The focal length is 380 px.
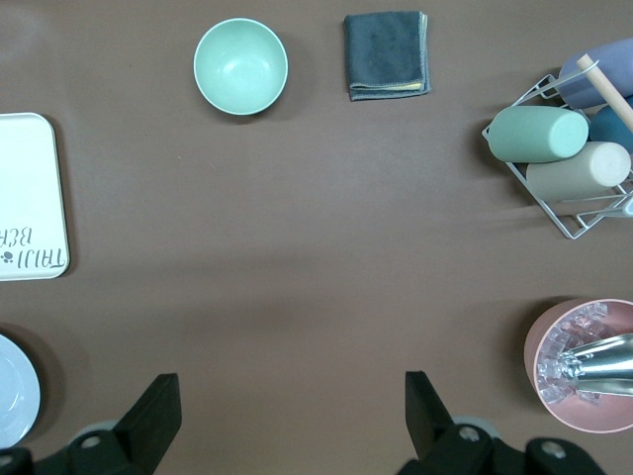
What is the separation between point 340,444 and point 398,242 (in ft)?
1.17

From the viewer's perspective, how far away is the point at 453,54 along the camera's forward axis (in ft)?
1.93

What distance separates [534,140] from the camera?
472 millimetres

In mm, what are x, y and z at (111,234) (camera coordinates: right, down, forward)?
(-341, -8, 625)

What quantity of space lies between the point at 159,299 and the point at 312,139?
0.36 meters

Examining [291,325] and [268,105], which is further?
[291,325]

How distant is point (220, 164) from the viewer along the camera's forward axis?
612 mm

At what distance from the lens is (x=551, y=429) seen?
0.64m

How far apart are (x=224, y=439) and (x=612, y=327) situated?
657 mm

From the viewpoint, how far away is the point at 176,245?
625 millimetres

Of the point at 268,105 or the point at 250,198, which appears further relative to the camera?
the point at 250,198

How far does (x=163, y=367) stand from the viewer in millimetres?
644

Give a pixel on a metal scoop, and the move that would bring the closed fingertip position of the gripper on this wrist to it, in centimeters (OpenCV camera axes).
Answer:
[585,368], offset (40.3, 13.1, 39.5)

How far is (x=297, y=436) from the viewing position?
2.131 ft

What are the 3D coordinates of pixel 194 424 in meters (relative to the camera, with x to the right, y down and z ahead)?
(-0.213, 0.317, 0.651)

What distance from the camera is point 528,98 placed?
0.58m

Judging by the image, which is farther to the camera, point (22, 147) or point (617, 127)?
point (22, 147)

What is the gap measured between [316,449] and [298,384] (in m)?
0.12
